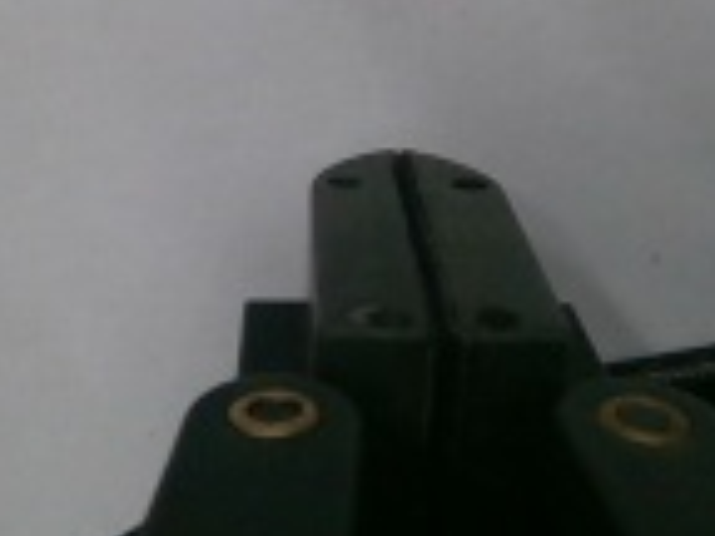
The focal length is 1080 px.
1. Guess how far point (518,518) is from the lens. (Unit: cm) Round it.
7cm.
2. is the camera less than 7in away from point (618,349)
Yes.
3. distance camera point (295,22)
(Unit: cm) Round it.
12cm.
